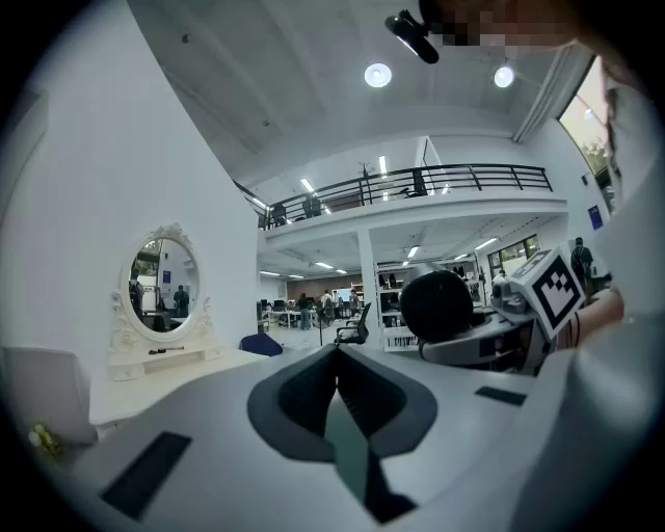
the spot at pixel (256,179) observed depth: 4.19 m
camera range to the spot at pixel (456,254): 3.93 m
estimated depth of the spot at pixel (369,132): 2.96 m
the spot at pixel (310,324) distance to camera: 4.94 m
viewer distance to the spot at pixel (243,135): 3.02 m
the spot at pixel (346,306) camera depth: 4.92 m
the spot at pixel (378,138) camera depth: 3.06 m
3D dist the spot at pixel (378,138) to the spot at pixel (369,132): 0.27 m
